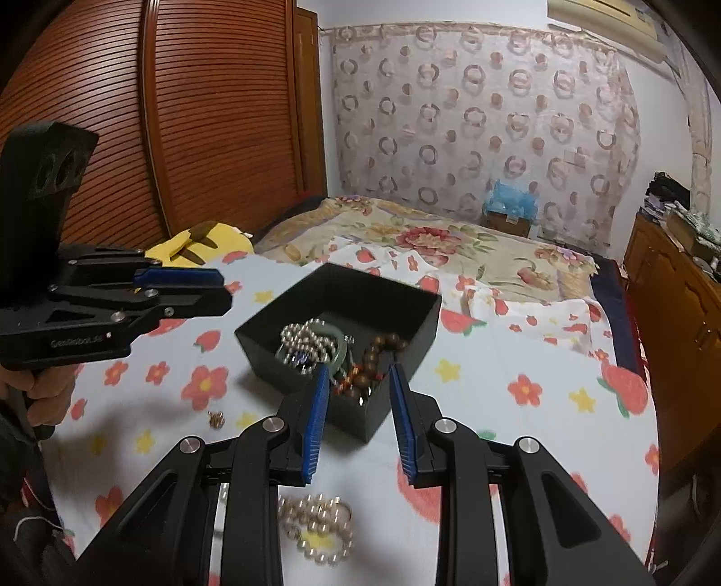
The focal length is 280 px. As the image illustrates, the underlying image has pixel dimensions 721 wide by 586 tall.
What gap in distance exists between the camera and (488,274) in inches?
35.53

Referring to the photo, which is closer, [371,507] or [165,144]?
[371,507]

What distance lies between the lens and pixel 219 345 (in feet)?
0.910

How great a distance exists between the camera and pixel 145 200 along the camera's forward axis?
0.666 meters

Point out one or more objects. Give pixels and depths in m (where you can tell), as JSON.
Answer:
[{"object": "green bangle", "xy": [336, 347]}, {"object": "pale bead bracelet", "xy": [319, 528]}, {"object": "slatted wooden wardrobe", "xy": [202, 112], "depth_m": 0.682}, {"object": "brown bead bracelet", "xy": [374, 355]}, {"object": "yellow plush toy", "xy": [202, 239], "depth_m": 0.663}, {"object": "open black box", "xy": [378, 279], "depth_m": 0.259}]

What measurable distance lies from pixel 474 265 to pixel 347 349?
0.850 m

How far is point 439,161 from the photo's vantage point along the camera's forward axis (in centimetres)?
174.5

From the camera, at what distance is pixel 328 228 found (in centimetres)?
111.5

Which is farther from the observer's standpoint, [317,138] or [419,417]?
[317,138]

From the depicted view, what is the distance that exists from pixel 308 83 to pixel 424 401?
229.7cm

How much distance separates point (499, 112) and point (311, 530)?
2084 millimetres

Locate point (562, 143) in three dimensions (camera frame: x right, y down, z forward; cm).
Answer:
(132.1, -104.6, 121.3)

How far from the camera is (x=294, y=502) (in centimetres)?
13.9

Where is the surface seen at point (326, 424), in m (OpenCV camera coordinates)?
(-0.025, 0.094, 0.202)

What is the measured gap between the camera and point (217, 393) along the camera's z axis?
0.741ft

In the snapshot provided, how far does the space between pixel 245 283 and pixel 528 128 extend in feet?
6.335

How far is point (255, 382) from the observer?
236 millimetres
